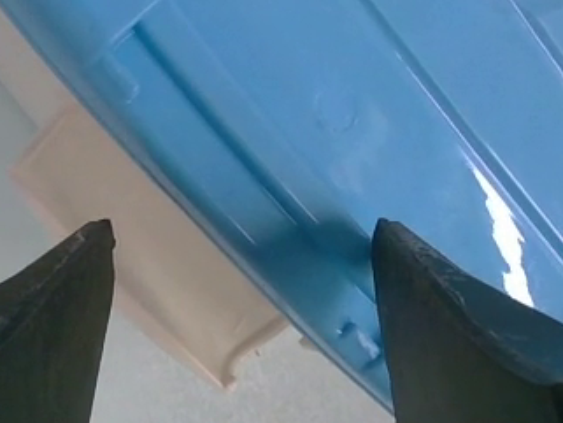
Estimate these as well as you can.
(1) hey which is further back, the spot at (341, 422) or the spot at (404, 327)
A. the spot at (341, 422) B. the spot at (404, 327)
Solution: A. the spot at (341, 422)
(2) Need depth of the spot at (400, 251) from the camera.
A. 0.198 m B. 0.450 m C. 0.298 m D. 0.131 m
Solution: D. 0.131 m
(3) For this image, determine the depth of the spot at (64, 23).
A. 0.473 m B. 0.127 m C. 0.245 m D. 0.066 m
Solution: B. 0.127 m
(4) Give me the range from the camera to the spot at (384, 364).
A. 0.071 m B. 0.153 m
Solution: B. 0.153 m
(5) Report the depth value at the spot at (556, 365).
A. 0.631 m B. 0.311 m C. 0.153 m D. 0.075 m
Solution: D. 0.075 m
